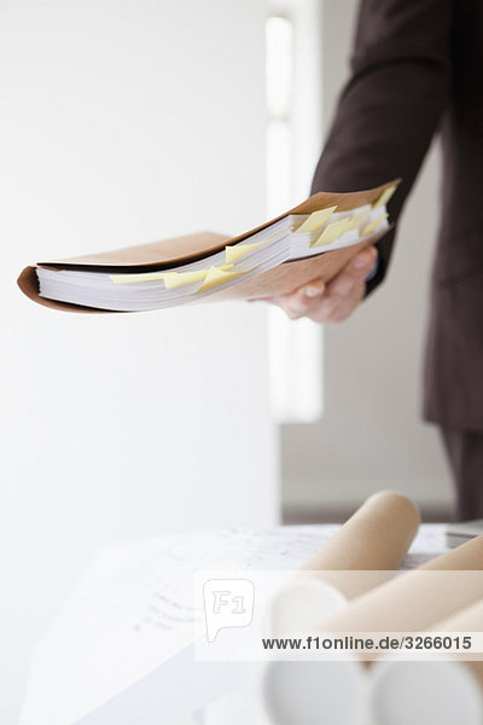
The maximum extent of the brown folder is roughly 31 centimeters.
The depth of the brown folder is 96 centimeters.
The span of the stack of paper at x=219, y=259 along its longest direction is 28 centimeters.
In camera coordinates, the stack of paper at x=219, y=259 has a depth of 94 centimeters.
